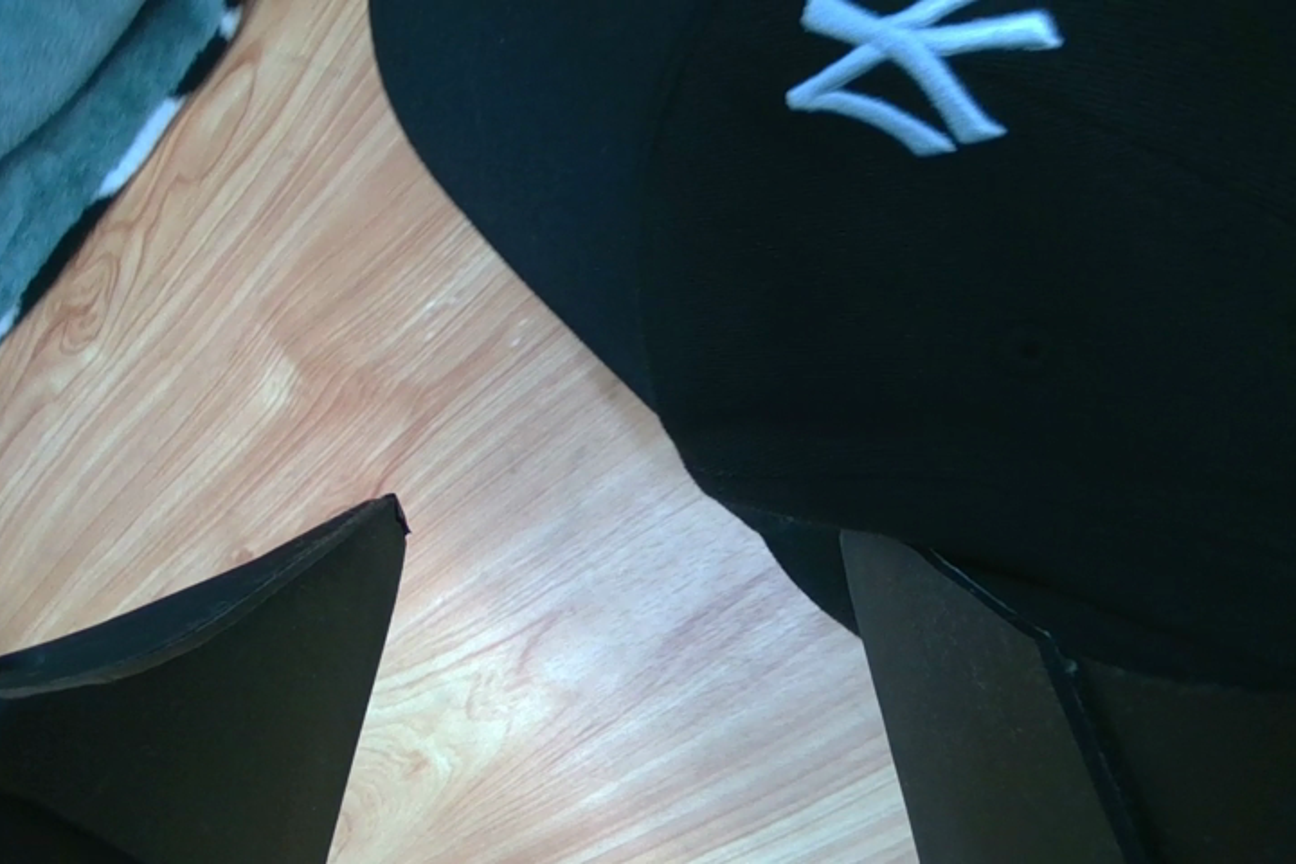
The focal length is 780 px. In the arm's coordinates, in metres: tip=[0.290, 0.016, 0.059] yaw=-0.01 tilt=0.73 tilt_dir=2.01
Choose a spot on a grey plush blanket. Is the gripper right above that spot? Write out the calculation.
Grey plush blanket: at (31, 89)
Spot straight below the gripper: (699, 451)
Error right in the picture: about -0.179 m
Error up in the picture: about 0.093 m
Picture right, in the arm's axes = (cos(yaw), sin(yaw)) = (cos(-0.01), sin(-0.01)) = (1.000, -0.010)
Picture up, in the arm's axes = (-sin(yaw), cos(yaw)) = (0.010, 1.000)
Move = error right * picture right + error up * picture up = -0.179 * (1.000, -0.010) + 0.093 * (0.010, 1.000) = (-0.178, 0.095) m
Goal = tip + move = (0.290, 0.016) + (-0.178, 0.095) = (0.112, 0.111) m
Distance to move = sqrt((-0.178)^2 + 0.095^2) = 0.202 m
Lined up (within 0.02 m)? 0.202 >= 0.02, so no
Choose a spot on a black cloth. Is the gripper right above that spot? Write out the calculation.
Black cloth: at (1021, 351)
Spot straight below the gripper: (699, 451)
Error right in the picture: about 0.068 m
Error up in the picture: about 0.033 m
Picture right, in the arm's axes = (cos(yaw), sin(yaw)) = (cos(-0.01), sin(-0.01)) = (1.000, -0.010)
Picture up, in the arm's axes = (-sin(yaw), cos(yaw)) = (0.010, 1.000)
Move = error right * picture right + error up * picture up = 0.068 * (1.000, -0.010) + 0.033 * (0.010, 1.000) = (0.068, 0.032) m
Goal = tip + move = (0.290, 0.016) + (0.068, 0.032) = (0.358, 0.048) m
Distance to move = sqrt(0.068^2 + 0.032^2) = 0.075 m
Lined up (within 0.02 m)? 0.075 >= 0.02, so no
